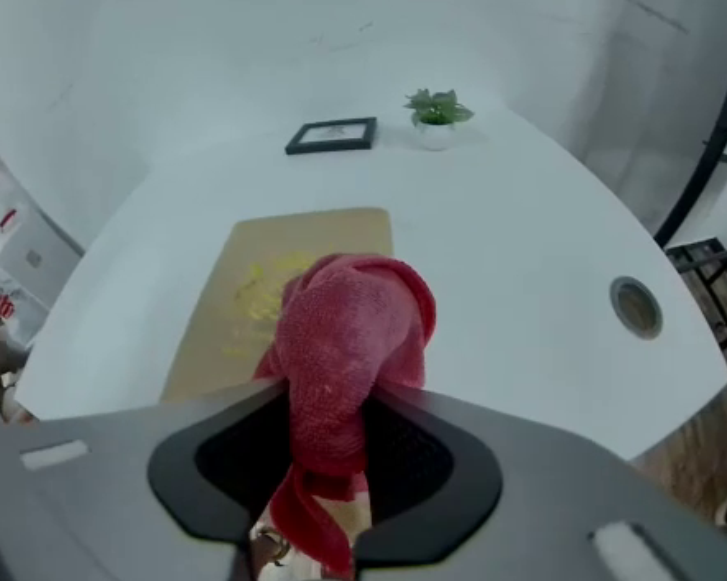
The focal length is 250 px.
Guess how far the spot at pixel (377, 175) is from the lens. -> 31.8 cm
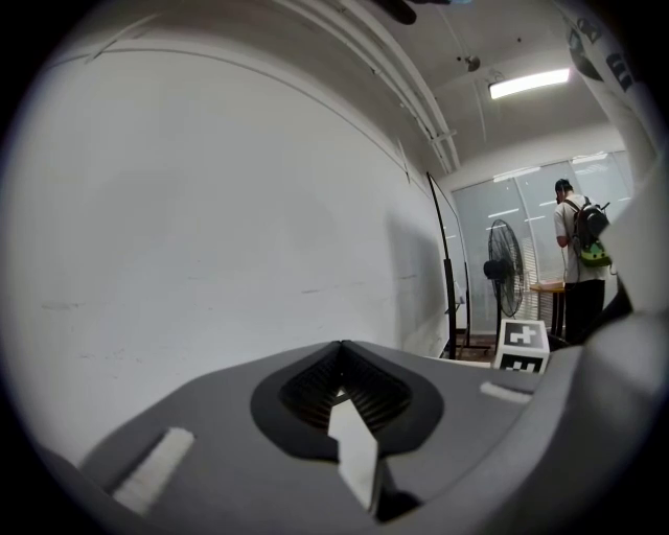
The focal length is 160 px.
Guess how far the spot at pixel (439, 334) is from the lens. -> 146.2 cm
